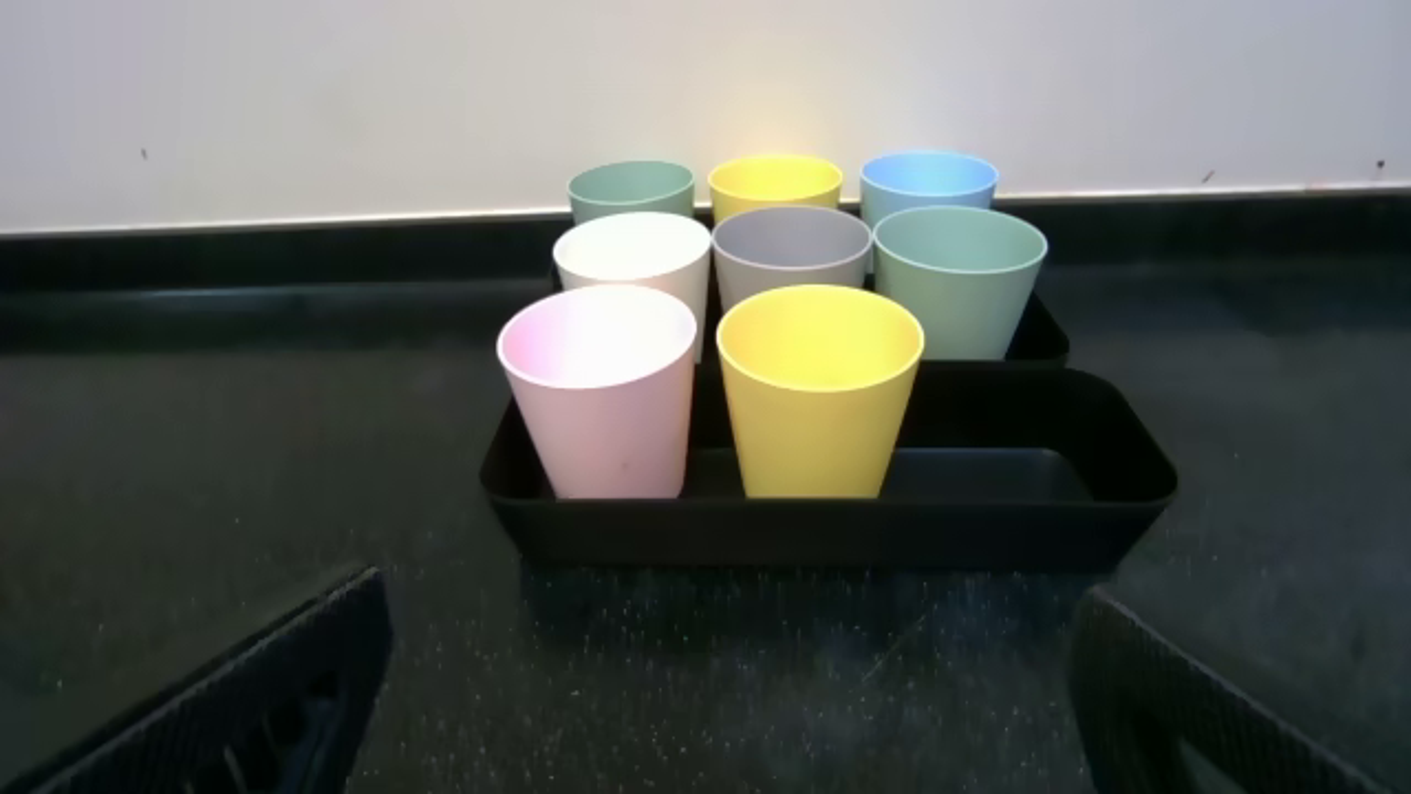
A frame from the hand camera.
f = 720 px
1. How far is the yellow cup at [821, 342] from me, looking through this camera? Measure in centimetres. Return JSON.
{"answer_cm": 28.7}
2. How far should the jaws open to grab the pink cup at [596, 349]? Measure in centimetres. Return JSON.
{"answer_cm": 6.3}
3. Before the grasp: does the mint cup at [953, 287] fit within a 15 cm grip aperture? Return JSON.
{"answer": true}
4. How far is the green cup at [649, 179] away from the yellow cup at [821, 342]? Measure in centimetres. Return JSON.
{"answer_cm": 19.0}
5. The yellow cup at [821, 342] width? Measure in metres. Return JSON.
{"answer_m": 0.061}
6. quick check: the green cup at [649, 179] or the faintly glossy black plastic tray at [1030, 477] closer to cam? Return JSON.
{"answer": "faintly glossy black plastic tray"}
